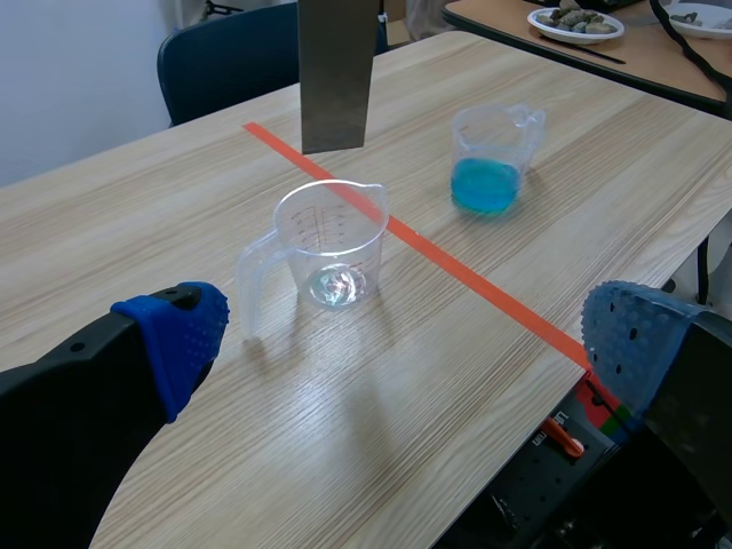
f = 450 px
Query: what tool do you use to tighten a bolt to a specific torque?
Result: a torque wrench
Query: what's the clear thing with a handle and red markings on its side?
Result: It's an empty clear plastic measuring cup.
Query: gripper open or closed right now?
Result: open
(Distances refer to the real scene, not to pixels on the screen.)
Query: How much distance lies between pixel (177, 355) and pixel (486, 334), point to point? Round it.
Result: About 33 cm.
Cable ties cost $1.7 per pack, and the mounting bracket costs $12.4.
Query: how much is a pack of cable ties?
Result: $1.7 per pack
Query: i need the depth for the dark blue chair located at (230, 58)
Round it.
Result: About 71 cm.
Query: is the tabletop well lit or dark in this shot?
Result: well lit
